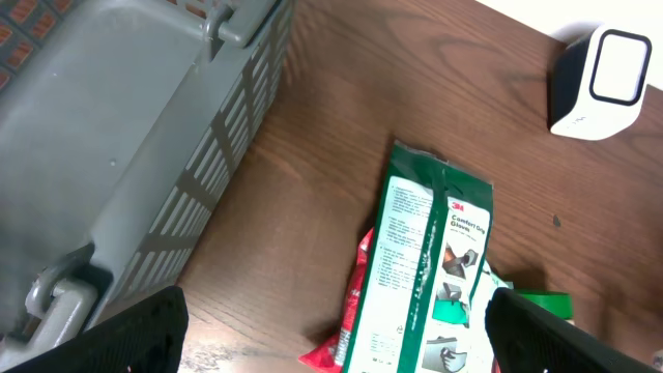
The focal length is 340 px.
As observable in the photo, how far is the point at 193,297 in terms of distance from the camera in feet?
1.150

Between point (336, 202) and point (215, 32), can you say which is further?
point (336, 202)

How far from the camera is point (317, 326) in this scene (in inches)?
14.33

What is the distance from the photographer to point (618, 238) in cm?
44.1

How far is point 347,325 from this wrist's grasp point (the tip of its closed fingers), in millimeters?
252

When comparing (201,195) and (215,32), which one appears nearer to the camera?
(215,32)

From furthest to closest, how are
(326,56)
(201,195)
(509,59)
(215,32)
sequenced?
1. (509,59)
2. (326,56)
3. (201,195)
4. (215,32)

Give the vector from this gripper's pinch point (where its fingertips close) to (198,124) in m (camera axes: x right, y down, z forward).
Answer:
(-0.071, -0.067, 0.084)

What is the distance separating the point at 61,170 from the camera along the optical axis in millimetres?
329

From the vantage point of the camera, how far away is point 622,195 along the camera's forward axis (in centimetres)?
45.5

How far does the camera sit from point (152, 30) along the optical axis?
37.1 centimetres

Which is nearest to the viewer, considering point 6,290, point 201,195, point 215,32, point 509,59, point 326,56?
point 215,32

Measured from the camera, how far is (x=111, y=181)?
1.103ft

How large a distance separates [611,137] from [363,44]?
1.232ft

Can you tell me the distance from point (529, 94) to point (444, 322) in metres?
0.334

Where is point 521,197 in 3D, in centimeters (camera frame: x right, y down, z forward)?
(24.2, 1.3, 43.1)

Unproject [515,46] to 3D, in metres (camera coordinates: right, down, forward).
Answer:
(0.259, -0.202, 0.477)

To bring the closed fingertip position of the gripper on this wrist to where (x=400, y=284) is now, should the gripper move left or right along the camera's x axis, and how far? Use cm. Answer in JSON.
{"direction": "right", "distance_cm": 6.8}

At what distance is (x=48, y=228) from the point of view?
1.047ft

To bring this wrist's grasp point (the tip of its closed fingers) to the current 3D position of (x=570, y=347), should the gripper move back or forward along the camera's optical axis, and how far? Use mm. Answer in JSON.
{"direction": "back", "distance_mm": 33}

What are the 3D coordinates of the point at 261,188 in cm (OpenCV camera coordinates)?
(-8.2, 0.1, 38.4)

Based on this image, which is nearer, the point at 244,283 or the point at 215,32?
the point at 215,32

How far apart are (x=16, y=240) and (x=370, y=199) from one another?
355 mm

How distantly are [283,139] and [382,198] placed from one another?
5.36 inches

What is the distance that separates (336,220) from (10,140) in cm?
33.4

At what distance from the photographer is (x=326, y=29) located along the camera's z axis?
43.6 cm

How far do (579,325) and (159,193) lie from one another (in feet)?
1.601
